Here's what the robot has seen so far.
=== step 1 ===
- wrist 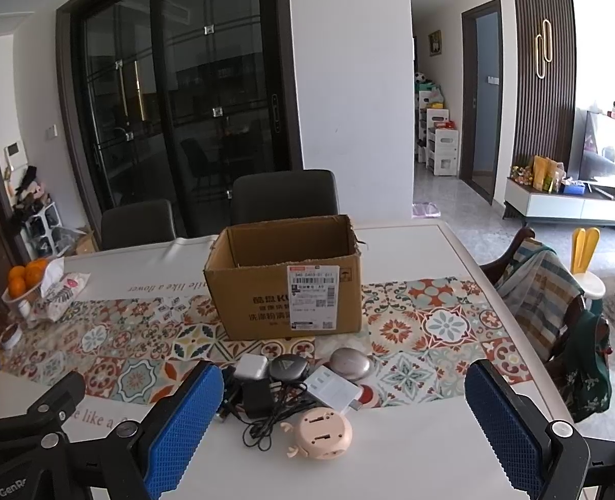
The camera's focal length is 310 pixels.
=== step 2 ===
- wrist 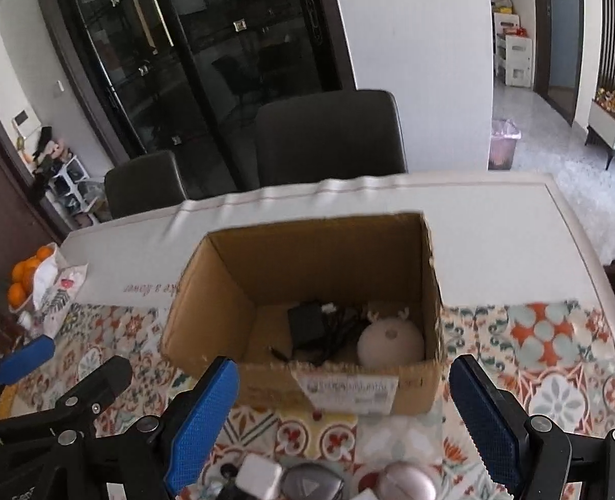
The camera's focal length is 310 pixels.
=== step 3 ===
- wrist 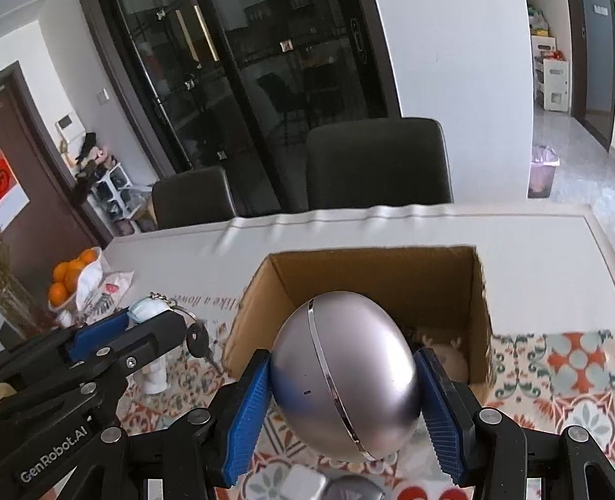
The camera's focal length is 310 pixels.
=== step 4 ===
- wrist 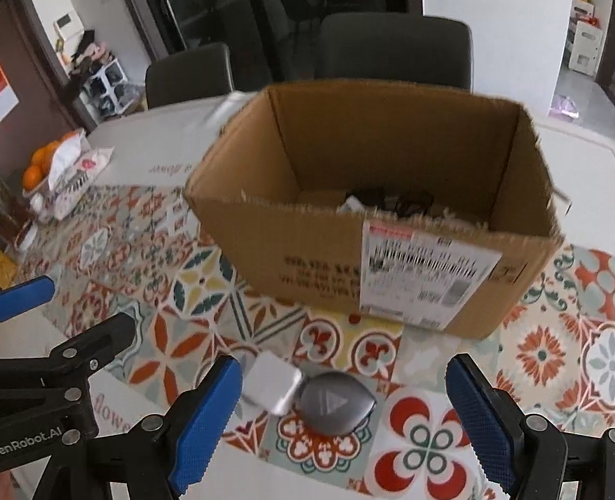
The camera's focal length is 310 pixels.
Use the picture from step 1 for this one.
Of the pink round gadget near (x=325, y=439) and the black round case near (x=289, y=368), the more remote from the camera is the black round case.
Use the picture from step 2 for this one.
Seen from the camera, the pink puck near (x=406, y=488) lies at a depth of 21.2cm.
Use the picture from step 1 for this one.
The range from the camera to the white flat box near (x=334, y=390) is 39.7cm.
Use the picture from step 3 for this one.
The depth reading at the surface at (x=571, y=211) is 44.4cm.
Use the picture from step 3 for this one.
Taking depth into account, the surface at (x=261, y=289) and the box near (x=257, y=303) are 1.7cm apart.
